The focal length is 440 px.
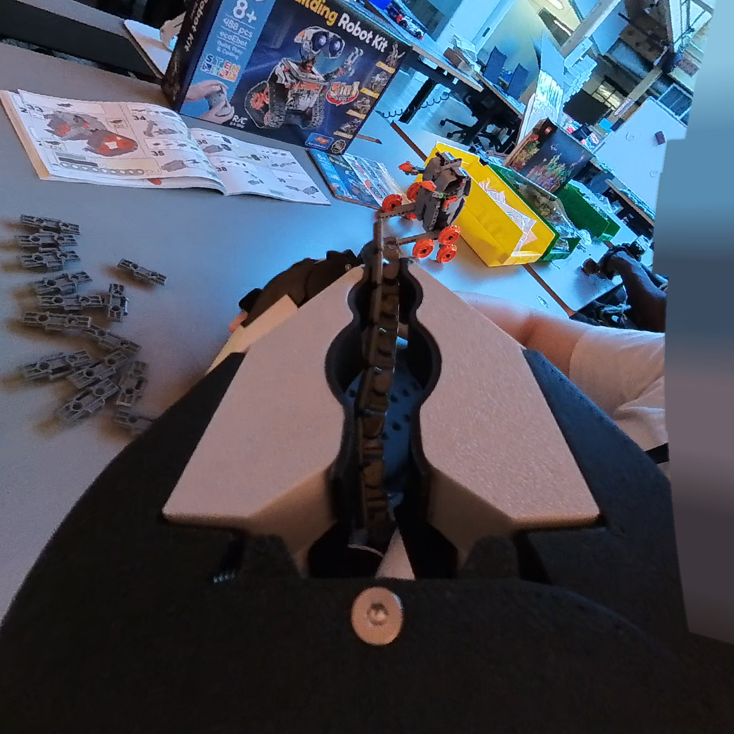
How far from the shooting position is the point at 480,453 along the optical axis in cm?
7.5

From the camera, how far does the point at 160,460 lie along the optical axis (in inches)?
3.05

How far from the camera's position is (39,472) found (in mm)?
270

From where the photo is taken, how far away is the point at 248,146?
61.5 cm

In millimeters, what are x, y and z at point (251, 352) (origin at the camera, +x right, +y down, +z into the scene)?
(-24, -4, 97)

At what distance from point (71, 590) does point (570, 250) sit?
1.34 meters

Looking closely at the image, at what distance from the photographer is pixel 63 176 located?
39.2 cm

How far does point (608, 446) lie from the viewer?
2.93 inches

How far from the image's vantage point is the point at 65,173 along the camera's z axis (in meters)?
0.40

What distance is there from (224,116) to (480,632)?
27.85 inches

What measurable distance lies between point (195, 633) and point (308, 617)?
12 millimetres

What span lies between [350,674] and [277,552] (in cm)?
1.8

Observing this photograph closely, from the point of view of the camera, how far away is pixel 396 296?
129mm

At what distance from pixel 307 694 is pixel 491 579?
0.03m

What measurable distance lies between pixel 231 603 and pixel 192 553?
0.49 inches

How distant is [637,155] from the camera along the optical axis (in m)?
3.44

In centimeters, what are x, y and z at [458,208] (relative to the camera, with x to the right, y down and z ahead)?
(15.4, -26.7, 69.6)

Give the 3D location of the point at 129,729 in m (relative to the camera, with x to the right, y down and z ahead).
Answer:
(-0.022, 0.034, 0.049)
